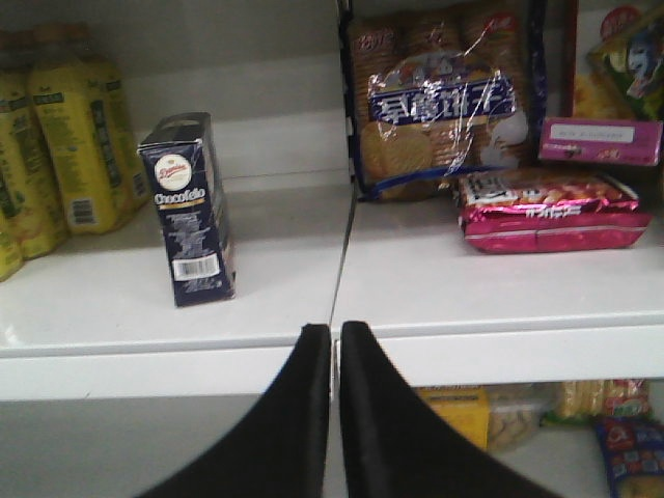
depth to the shelf at (x=280, y=297): 38.2 centimeters.
depth to pixel (x=142, y=366): 34.0 centimeters.
depth to pixel (x=614, y=255): 36.5 centimeters.
depth to pixel (x=558, y=450): 59.2 centimeters.
